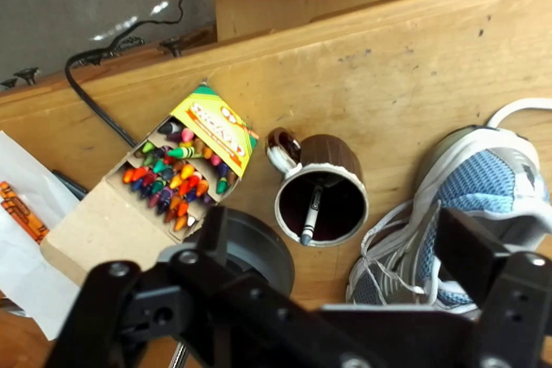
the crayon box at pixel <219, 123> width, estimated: 76mm
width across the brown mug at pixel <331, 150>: 72mm
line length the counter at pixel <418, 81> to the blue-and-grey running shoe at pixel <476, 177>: 95mm
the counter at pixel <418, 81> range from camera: 332mm
